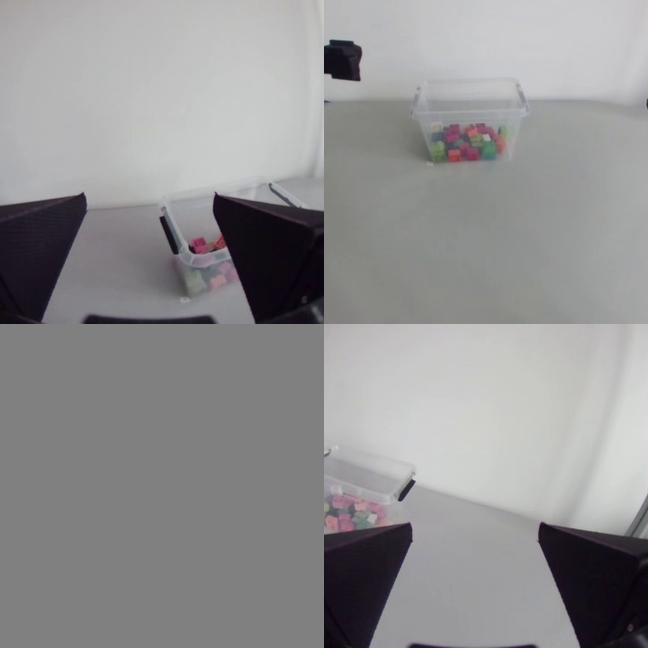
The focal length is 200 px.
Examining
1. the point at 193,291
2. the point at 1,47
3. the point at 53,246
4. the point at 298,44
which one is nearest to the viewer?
the point at 53,246

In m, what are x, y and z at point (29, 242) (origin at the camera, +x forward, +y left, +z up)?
(0.054, 0.043, -0.028)

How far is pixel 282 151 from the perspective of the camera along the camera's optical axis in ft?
2.480

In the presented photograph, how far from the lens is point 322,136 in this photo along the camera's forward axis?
2.588 feet

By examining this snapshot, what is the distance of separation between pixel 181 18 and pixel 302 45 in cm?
54.0

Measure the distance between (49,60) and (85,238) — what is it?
532 millimetres

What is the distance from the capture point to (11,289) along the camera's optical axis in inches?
1.62

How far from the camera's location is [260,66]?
0.602 meters

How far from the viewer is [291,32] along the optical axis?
1.869 feet

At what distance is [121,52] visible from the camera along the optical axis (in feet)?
1.678

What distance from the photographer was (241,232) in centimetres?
7.6

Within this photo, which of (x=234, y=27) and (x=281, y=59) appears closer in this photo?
(x=234, y=27)

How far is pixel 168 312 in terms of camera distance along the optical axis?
33.1 cm

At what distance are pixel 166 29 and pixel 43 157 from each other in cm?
54.9

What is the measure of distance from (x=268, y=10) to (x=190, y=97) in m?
0.483

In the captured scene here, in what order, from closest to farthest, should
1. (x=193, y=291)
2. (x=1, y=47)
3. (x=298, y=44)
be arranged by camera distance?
(x=193, y=291) < (x=1, y=47) < (x=298, y=44)

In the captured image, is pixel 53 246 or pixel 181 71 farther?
pixel 181 71

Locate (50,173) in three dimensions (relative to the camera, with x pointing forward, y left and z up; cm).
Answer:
(60.2, 36.4, -4.2)

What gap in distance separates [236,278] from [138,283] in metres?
0.220

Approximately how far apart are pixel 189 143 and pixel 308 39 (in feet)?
2.355

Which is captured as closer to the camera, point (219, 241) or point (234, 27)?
point (219, 241)

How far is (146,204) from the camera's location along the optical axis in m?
0.707

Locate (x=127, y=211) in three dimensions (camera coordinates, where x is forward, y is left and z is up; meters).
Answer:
(0.664, 0.114, -0.169)
